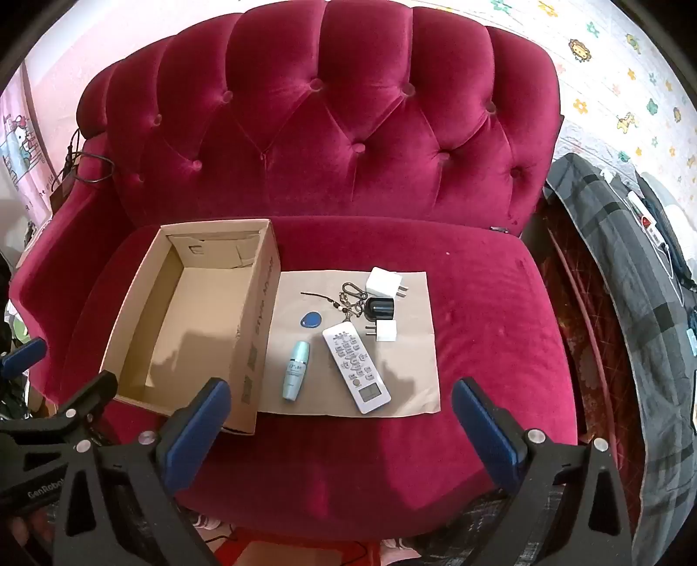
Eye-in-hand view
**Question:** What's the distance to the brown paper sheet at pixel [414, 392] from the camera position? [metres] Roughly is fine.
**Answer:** about 0.36 m

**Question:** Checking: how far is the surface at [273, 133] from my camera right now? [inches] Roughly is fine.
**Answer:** about 17 in

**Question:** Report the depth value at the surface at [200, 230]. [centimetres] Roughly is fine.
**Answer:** about 39 cm

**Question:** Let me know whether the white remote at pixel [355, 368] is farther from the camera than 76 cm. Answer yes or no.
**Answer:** no

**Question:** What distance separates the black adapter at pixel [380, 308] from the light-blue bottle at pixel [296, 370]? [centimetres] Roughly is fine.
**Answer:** about 15 cm

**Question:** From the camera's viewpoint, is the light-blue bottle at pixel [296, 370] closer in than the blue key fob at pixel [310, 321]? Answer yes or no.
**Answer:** yes

